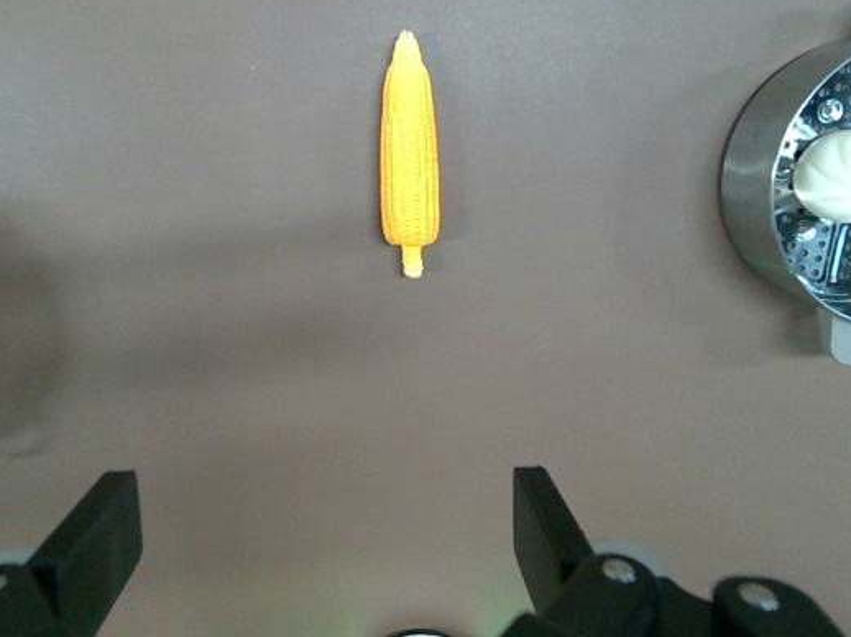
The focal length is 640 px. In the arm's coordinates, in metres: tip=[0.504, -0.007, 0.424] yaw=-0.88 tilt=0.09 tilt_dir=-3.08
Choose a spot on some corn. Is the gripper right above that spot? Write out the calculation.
Corn: at (408, 115)
Where the gripper would land: (377, 224)
Offset right in the image ≈ 0.027 m
Offset up in the image ≈ 0.097 m
Image right, in the arm's axes = (cos(yaw), sin(yaw)) = (cos(-0.88), sin(-0.88)) = (0.637, -0.771)
Image up, in the arm's axes = (-sin(yaw), cos(yaw)) = (0.771, 0.637)
Move = offset right × image right + offset up × image up = 0.027 × (0.637, -0.771) + 0.097 × (0.771, 0.637) = (0.092, 0.041) m
Goal = tip + move = (0.504, -0.007) + (0.092, 0.041) = (0.596, 0.034) m
Distance to move = √(0.092² + 0.041²) = 0.101 m
Lined up (within 0.02 m)? 0.101 ≥ 0.02, so no
